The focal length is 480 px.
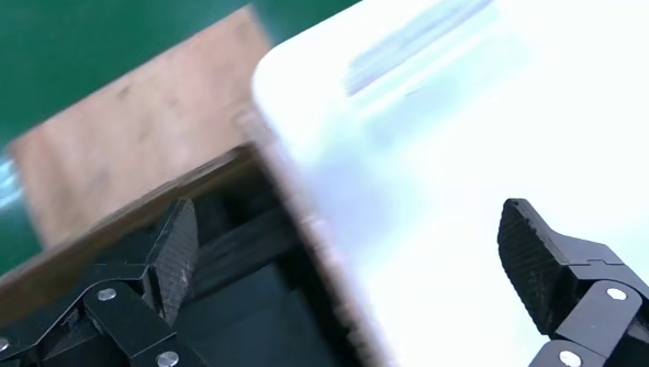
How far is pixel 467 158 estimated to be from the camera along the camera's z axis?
0.50 metres

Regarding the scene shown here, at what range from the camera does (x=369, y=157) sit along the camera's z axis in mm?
496

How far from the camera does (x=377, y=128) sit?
50.0 centimetres

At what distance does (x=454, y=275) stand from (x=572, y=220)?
133 mm

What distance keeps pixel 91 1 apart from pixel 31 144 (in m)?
0.17

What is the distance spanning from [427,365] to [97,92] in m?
0.45

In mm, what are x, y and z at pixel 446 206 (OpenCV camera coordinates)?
(126, 23, 500)

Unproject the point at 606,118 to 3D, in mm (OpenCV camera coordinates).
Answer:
(284, -66, 488)

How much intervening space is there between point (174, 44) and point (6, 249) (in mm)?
290

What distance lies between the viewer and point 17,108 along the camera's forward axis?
0.51m

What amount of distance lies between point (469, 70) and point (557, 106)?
9.5cm

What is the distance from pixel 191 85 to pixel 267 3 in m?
0.12

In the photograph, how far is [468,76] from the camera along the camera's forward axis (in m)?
0.49

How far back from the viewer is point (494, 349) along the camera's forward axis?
49.9 cm

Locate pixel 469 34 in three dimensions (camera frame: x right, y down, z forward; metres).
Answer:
(0.148, -0.152, 0.493)

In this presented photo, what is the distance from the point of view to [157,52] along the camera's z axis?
0.50m

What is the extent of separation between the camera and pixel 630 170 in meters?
0.49

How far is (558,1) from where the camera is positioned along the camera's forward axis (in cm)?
48.8
